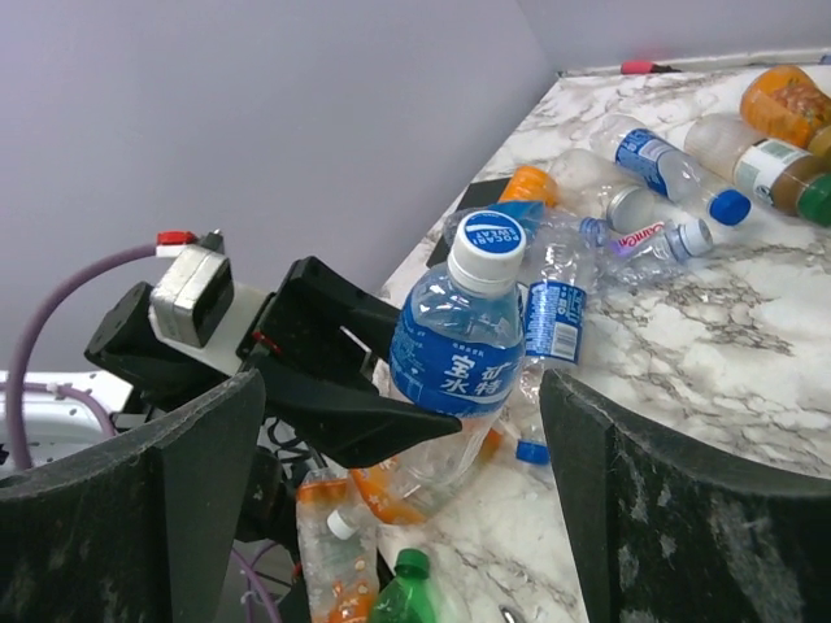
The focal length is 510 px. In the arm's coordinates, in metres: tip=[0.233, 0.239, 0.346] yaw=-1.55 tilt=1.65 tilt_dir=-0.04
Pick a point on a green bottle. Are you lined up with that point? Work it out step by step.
Green bottle: at (403, 602)
Where the gripper would land if lowered vertically: below the image
Error right in the image ≈ -0.228 m
Error up in the image ≈ 0.050 m
Image right, in the arm's axes = (cos(yaw), sin(yaw)) = (cos(-1.55), sin(-1.55)) = (0.021, -1.000)
Image up, in the arm's axes = (-sin(yaw), cos(yaw)) = (1.000, 0.021)
Move = error right × image right + error up × image up = -0.228 × (0.021, -1.000) + 0.050 × (1.000, 0.021) = (0.045, 0.229) m
Target = tip + move = (0.233, 0.239) + (0.045, 0.229) = (0.278, 0.468) m
Length of the move = √(0.045² + 0.229²) = 0.233 m
Lined up (within 0.02 m)? 0.233 ≥ 0.02, so no
